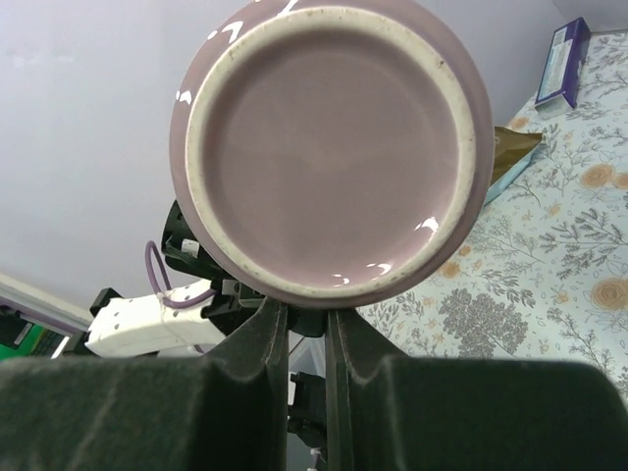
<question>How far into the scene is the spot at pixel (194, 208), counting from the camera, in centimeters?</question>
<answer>about 10 cm</answer>
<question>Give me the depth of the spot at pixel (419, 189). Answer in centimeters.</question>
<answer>about 9 cm</answer>
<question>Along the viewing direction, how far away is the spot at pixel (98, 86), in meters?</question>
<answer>about 0.63 m</answer>
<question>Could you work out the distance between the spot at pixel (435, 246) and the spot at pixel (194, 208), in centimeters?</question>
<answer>about 6 cm</answer>
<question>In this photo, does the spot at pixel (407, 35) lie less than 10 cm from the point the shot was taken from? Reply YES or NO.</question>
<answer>YES</answer>
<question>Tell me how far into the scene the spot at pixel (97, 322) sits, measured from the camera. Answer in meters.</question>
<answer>about 0.44 m</answer>
